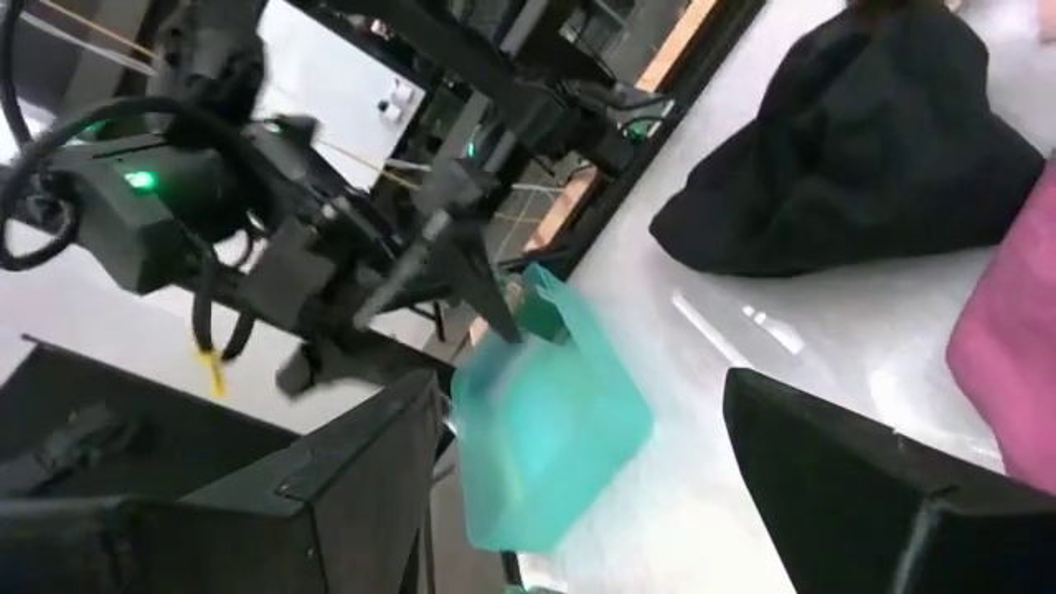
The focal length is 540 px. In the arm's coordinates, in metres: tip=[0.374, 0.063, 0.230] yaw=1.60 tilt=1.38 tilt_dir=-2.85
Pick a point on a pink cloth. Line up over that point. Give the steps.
Pink cloth: pixel (1002, 344)
Where the gripper would land: below the picture
Gap right in the picture ≈ 0.049 m
Gap up in the picture ≈ 0.096 m
Picture right, in the arm's axes = (cos(yaw), sin(yaw)) = (cos(1.60), sin(1.60)) = (-0.029, 1.000)
Picture up, in the arm's axes = (-sin(yaw), cos(yaw)) = (-1.000, -0.029)
Move = gap right * picture right + gap up * picture up = 0.049 * (-0.029, 1.000) + 0.096 * (-1.000, -0.029) = (-0.097, 0.046) m
New position = tip + move = (0.374, 0.063) + (-0.097, 0.046) = (0.277, 0.109) m
Distance to move = sqrt((-0.097)^2 + 0.046^2) = 0.107 m
Lined up to begin with (within 0.02 m)? 0.107 >= 0.02, so no
